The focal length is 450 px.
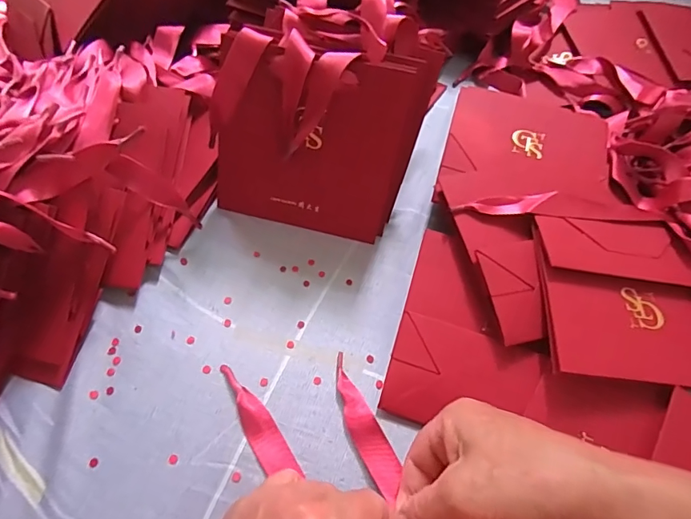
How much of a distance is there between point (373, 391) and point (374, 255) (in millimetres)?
114

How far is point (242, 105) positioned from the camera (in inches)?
12.72

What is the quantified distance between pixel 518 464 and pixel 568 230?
0.19 m

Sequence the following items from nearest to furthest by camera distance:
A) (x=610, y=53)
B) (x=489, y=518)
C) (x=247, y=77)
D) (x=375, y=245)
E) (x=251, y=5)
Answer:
(x=489, y=518) < (x=247, y=77) < (x=375, y=245) < (x=251, y=5) < (x=610, y=53)

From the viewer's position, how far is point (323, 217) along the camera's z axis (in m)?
0.37

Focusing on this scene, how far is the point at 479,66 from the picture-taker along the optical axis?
20.38 inches

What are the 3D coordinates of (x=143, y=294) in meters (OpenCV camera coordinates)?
(-0.154, 0.026, 0.333)

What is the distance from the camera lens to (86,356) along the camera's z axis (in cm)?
30.2

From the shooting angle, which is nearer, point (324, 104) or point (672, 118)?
point (324, 104)

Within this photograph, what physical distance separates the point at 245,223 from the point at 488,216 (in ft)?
0.65

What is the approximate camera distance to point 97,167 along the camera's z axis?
0.29m

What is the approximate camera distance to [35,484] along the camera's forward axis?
0.26 meters

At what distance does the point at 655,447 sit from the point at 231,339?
0.922 feet

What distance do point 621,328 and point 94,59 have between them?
0.45 meters

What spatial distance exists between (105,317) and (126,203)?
0.08 meters

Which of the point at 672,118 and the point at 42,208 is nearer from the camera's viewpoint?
the point at 42,208

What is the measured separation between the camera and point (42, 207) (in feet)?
0.92

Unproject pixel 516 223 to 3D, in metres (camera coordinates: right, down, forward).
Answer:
(0.128, -0.027, 0.340)

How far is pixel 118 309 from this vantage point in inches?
12.81

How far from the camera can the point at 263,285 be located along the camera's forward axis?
0.35 metres

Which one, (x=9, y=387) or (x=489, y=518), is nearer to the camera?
(x=489, y=518)

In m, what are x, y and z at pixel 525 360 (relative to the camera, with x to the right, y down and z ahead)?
(0.123, 0.069, 0.312)

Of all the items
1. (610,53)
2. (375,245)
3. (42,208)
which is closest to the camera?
(42,208)
